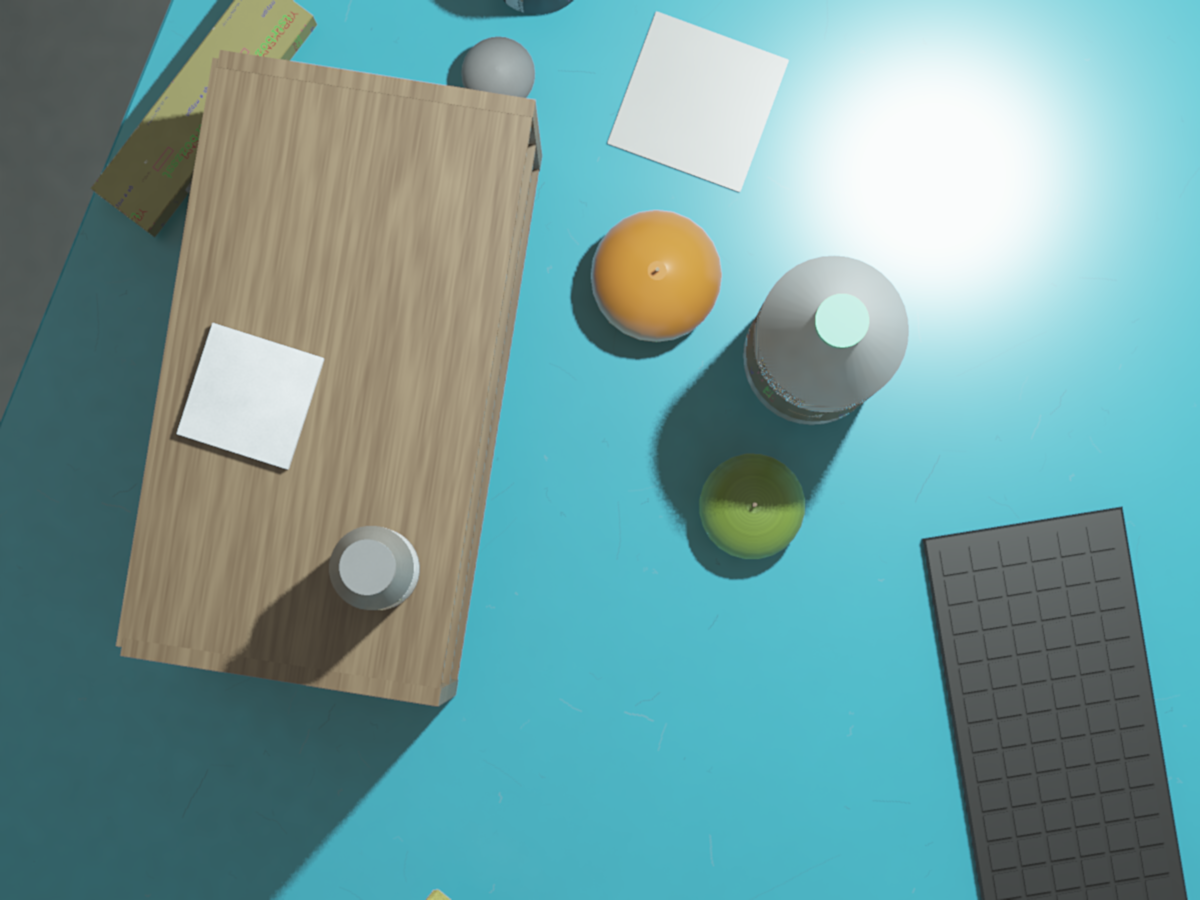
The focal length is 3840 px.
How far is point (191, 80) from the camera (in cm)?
243.9
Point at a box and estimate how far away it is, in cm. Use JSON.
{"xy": [177, 114], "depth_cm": 243.8}
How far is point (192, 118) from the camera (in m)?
2.44
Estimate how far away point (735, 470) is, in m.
2.42
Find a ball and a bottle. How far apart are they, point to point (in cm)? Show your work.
Ball: pixel (499, 67), depth: about 243.2 cm
Bottle: pixel (825, 339), depth: about 216.1 cm
Offset in the image plane: about 26.2 cm
Depth offset = 243.2 - 216.1 = 27.1 cm
Straight-line distance = sqrt(offset in the image plane^2 + depth offset^2) = sqrt(26.2^2 + 27.1^2) = 37.7 cm
